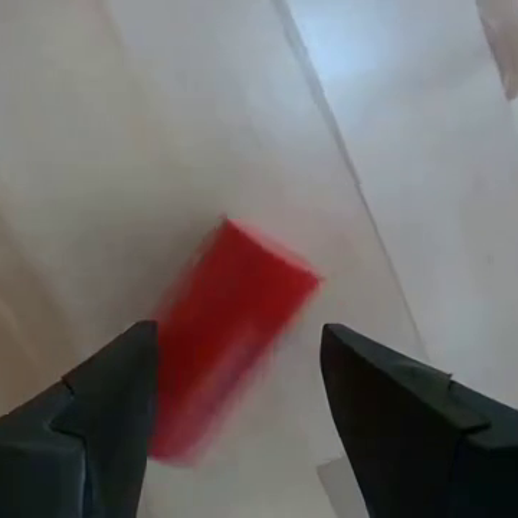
the red cylinder near 228,353 from fingertips, gripper axes: Left: 5 millimetres, down: 4 millimetres, forward: 1 millimetre
